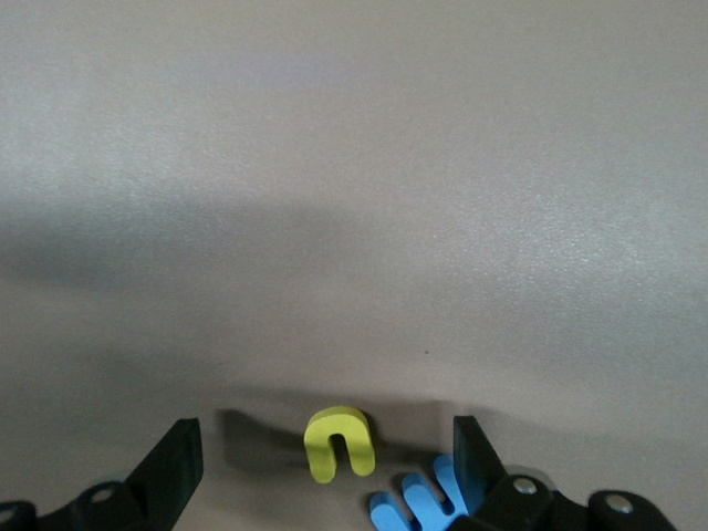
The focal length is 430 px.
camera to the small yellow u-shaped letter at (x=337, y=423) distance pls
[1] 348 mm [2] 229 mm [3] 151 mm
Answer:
3
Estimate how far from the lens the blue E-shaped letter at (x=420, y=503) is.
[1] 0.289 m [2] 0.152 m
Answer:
2
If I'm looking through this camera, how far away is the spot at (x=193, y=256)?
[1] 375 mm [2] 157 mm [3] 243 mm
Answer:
2
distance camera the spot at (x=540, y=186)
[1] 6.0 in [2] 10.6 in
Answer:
1
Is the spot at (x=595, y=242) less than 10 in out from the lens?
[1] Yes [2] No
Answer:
1
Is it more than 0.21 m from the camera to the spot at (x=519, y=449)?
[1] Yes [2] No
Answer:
2
